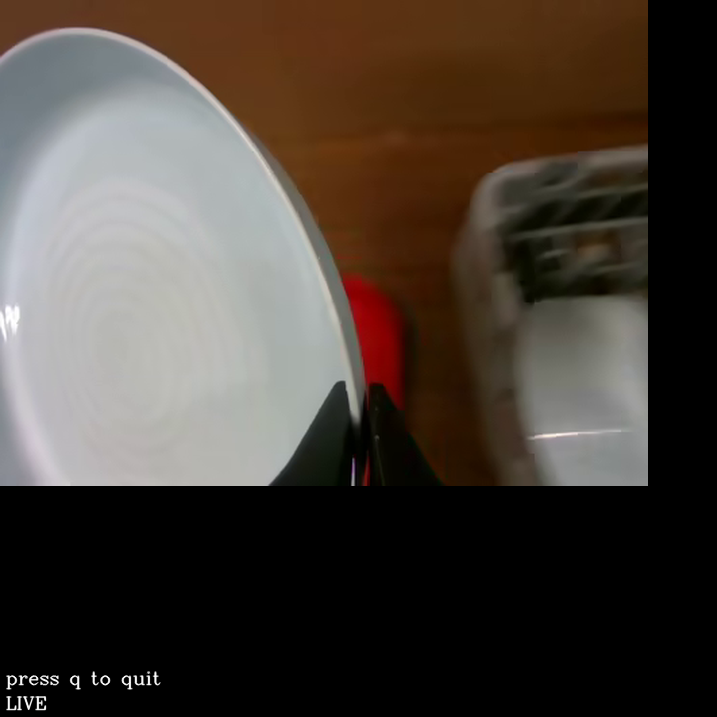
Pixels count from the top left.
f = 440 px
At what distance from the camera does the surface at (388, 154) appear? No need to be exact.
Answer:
From where the picture was taken, the surface at (388, 154) is about 38 centimetres away.
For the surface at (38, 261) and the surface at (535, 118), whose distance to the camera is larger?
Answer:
Comparing the surface at (38, 261) with the surface at (535, 118), the object at greater depth is the surface at (535, 118).
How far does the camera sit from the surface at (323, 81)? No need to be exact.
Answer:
Relative to the camera, the surface at (323, 81) sits at a depth of 34 centimetres.
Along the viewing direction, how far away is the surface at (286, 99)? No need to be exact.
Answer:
The distance between the lens and the surface at (286, 99) is 36 centimetres.
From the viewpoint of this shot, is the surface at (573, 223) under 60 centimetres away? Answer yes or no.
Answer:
yes
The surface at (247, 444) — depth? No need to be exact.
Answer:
The camera is separated from the surface at (247, 444) by 11 centimetres.
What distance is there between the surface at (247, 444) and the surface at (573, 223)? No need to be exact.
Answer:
The distance of the surface at (247, 444) from the surface at (573, 223) is about 27 centimetres.
